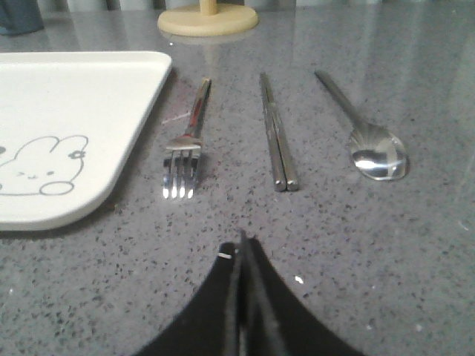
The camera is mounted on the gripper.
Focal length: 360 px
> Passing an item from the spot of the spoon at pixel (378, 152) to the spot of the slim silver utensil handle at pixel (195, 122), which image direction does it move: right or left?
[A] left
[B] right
A
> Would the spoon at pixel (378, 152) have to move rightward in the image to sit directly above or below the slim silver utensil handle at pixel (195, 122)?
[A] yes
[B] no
B
